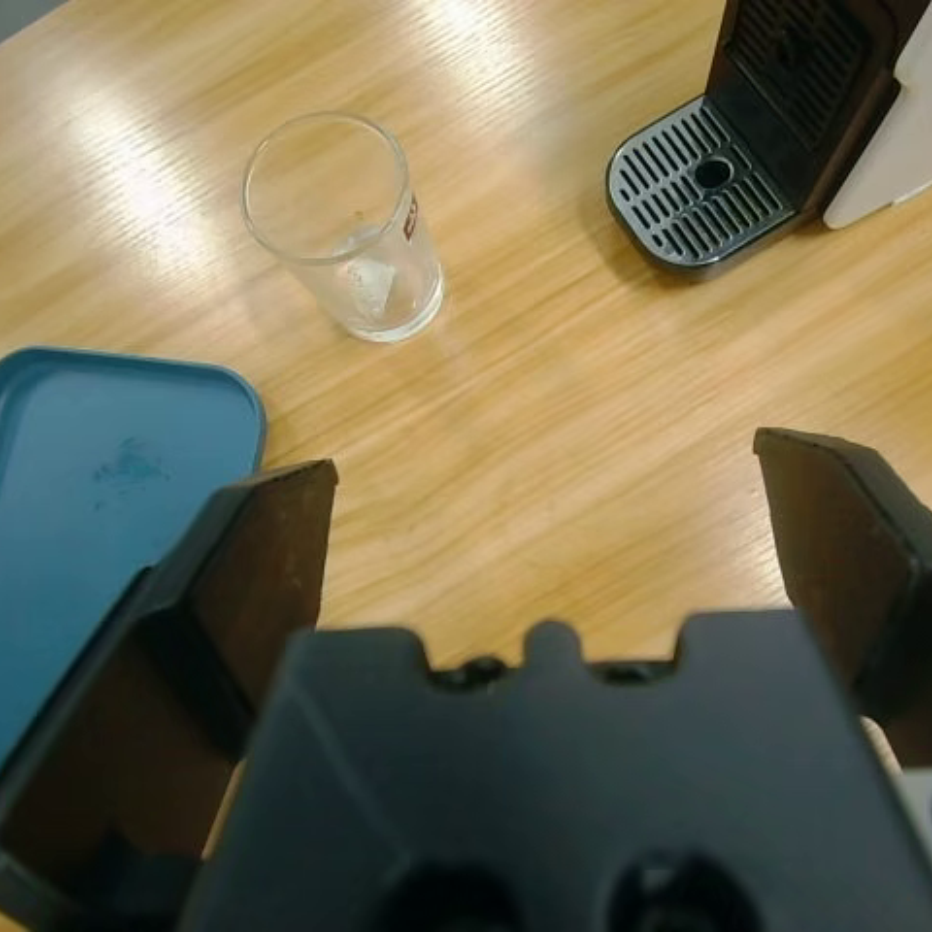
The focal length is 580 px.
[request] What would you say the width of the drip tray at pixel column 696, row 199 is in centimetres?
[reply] In reality, the drip tray at pixel column 696, row 199 is 7.4cm wide.
